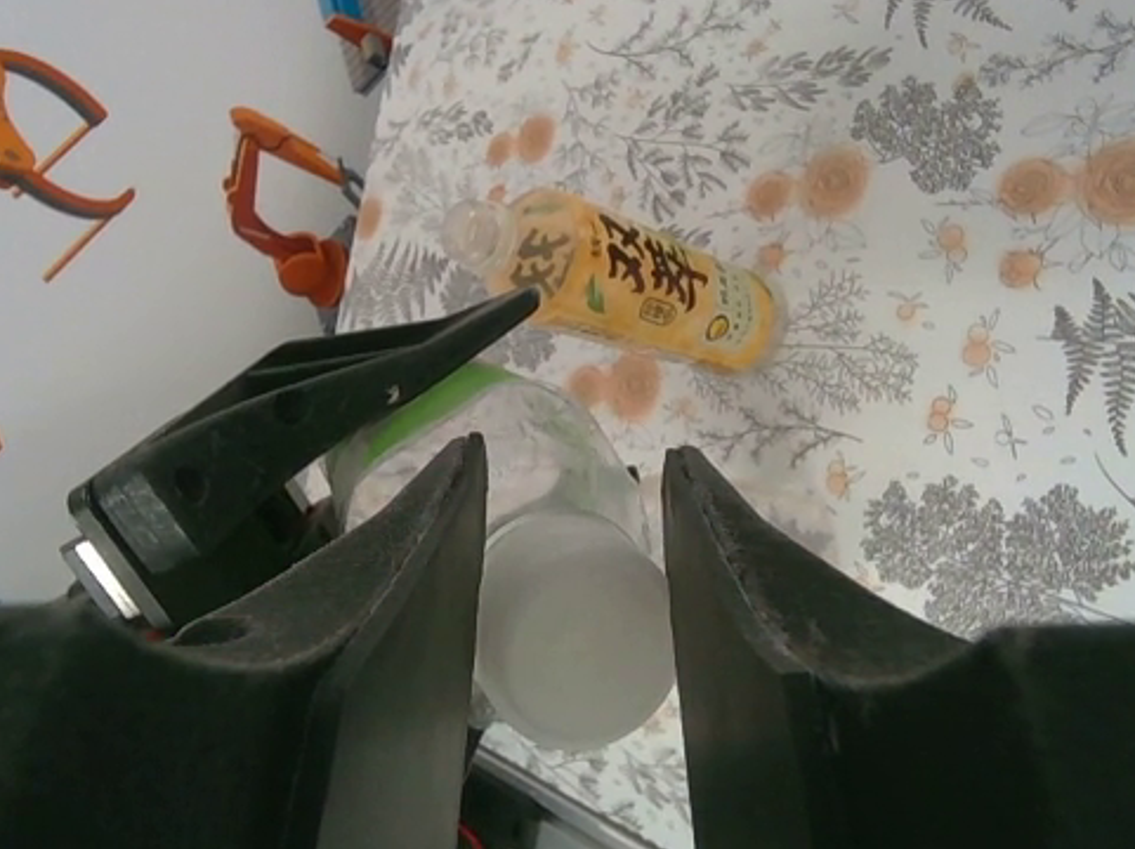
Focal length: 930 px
If the items were listed from top to bottom as they appear in the image, would the white cap at pixel 572,628 come before the yellow-orange bottle at pixel 624,284?
=> no
Someone ordered these by distance from the lens, farthest first: the white cap at pixel 572,628, then the yellow-orange bottle at pixel 624,284. Is that wrong or correct?
=> wrong
